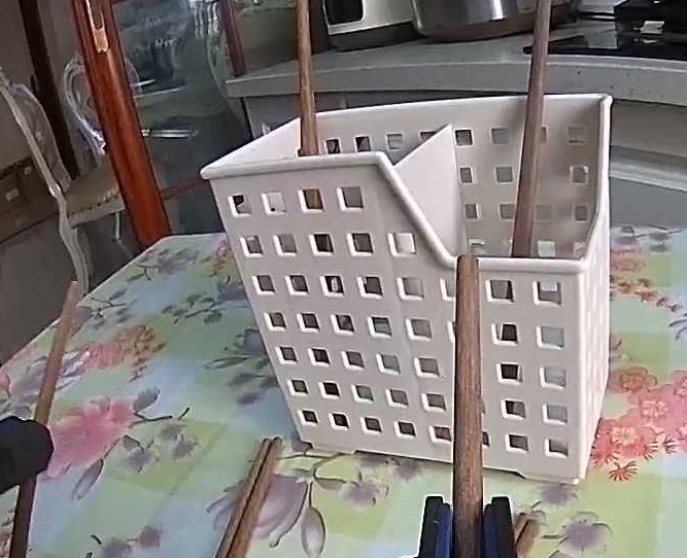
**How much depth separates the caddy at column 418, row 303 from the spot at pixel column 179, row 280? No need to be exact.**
About 33 cm.

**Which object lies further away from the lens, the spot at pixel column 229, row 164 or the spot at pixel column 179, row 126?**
The spot at pixel column 179, row 126.

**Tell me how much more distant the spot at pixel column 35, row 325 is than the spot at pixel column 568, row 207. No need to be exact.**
About 242 cm.

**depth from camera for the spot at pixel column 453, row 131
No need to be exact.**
About 28 cm.

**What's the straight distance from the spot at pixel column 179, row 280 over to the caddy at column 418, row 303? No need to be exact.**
About 38 cm.

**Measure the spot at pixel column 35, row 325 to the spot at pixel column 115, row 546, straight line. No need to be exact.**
About 274 cm.

